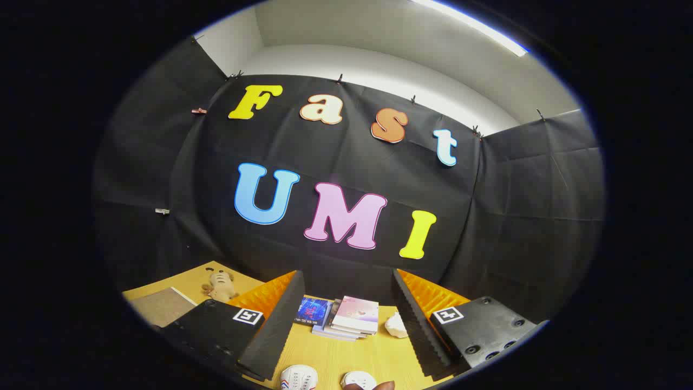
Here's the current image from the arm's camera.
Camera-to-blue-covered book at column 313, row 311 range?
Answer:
20.5 inches
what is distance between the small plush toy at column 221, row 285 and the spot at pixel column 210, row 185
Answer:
26.5 inches
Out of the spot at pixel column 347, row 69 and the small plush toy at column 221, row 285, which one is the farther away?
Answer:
the spot at pixel column 347, row 69
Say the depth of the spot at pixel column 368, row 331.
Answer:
16.8 inches
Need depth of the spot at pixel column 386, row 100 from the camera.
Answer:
37.6 inches
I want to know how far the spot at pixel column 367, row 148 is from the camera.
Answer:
35.5 inches
